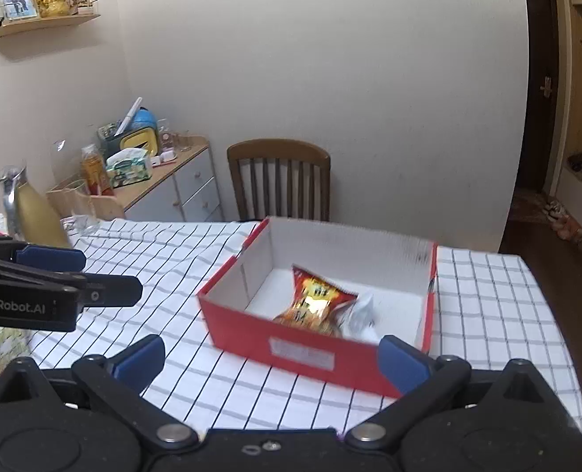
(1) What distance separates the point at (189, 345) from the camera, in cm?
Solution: Approximately 45.5cm
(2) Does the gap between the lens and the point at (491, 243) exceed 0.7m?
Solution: Yes
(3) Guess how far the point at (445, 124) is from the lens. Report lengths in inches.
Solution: Approximately 42.9in
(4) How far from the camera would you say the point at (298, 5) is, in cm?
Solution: Approximately 97.5cm
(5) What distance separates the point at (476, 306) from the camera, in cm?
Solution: Approximately 47.8cm
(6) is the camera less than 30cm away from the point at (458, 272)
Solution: No
